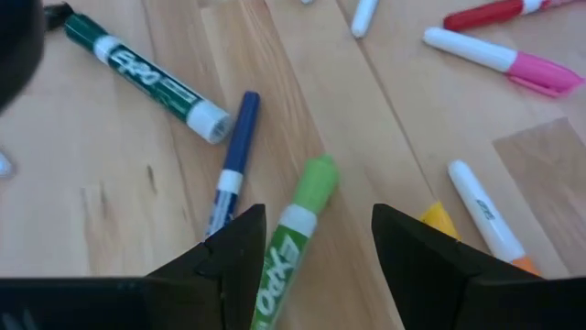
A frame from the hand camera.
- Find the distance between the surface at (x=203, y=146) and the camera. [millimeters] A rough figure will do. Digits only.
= 163
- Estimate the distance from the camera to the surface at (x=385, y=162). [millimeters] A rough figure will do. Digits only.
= 157
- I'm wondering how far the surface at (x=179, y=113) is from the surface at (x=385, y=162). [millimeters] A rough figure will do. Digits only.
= 112
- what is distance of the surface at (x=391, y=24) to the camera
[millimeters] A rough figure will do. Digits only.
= 186
